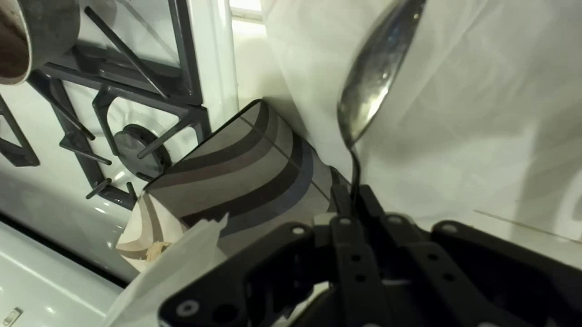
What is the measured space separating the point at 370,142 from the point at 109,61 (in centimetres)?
29.6

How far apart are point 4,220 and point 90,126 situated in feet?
0.913

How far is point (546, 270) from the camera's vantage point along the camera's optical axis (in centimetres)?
9.7

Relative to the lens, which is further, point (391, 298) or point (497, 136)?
point (497, 136)

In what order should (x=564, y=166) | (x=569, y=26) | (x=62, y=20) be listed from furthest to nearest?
1. (x=62, y=20)
2. (x=564, y=166)
3. (x=569, y=26)

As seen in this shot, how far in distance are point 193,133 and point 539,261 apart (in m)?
0.338

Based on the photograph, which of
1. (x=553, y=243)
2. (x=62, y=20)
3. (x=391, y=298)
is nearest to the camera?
(x=391, y=298)

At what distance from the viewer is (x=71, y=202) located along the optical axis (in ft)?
2.037

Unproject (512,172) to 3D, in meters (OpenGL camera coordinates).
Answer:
(0.145, -0.005, -0.221)

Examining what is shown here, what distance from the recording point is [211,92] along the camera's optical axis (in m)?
0.316

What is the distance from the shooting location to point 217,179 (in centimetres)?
21.8

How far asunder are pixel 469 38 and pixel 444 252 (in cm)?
14.5

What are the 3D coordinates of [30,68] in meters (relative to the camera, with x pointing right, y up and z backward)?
(-0.214, 0.079, -0.272)

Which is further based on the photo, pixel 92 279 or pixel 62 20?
pixel 92 279

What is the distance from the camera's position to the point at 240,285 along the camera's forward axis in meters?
0.092

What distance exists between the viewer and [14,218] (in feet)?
1.896

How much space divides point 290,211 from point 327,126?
3.01 inches

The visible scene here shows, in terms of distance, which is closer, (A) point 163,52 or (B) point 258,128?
(B) point 258,128

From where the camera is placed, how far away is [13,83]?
29.5 cm

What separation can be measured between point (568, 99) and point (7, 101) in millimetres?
698

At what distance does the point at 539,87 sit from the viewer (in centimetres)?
18.8

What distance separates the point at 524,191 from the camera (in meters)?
0.224

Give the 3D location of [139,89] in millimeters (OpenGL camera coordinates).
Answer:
(-165, 83, -361)
